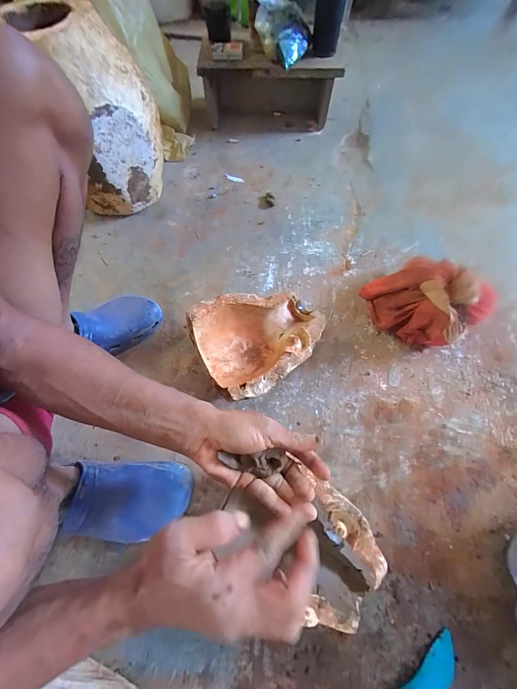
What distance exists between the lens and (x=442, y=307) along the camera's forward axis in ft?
1.503

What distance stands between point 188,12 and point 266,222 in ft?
3.558

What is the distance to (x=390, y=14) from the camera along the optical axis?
40.39 inches

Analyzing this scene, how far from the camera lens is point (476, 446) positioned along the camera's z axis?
48.9cm

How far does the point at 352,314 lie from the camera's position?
60.4 cm

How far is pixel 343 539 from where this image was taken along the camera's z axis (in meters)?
0.394

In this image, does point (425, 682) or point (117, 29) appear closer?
point (425, 682)

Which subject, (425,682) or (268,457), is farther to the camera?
(425,682)

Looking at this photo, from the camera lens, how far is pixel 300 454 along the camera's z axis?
0.331 m

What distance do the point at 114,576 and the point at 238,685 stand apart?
0.312 metres

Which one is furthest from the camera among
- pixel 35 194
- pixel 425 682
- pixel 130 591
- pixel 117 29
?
pixel 117 29

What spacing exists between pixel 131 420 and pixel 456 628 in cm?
53.0

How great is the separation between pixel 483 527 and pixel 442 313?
13.31 inches

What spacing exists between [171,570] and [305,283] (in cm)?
54.6

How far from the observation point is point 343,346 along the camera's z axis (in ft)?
1.886

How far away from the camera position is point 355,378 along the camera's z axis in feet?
1.800

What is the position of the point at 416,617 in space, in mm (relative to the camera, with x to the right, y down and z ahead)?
(224, 388, 412)

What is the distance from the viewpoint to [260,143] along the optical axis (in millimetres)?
782

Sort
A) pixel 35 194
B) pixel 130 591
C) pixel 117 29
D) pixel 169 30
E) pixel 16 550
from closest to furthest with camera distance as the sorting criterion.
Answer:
pixel 16 550 → pixel 130 591 → pixel 35 194 → pixel 117 29 → pixel 169 30

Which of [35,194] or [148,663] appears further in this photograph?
[148,663]

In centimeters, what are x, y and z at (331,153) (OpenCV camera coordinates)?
(21.1, -54.8, 80.3)

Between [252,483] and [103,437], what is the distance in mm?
335

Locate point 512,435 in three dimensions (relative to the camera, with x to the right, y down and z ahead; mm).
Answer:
(438, 158, 495)
